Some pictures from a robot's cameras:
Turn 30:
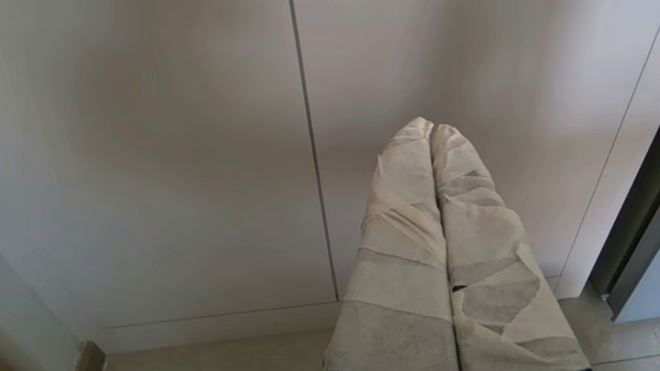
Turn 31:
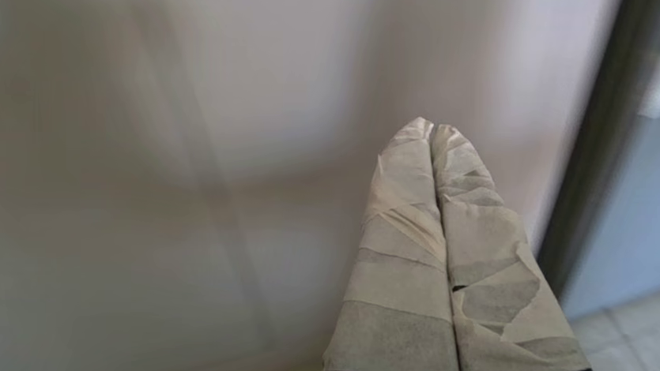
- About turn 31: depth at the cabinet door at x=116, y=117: 56.5 centimeters
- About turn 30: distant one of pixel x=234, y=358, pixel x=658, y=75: pixel x=234, y=358
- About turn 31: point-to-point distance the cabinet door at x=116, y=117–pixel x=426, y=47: 34.4 centimeters
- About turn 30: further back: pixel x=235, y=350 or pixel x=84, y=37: pixel x=235, y=350
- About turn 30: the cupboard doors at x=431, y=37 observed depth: 60.9 centimeters
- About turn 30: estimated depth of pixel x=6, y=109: 64.1 centimeters
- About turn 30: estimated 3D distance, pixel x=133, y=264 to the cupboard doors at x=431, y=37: 59.9 centimeters
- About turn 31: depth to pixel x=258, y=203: 70.9 centimeters
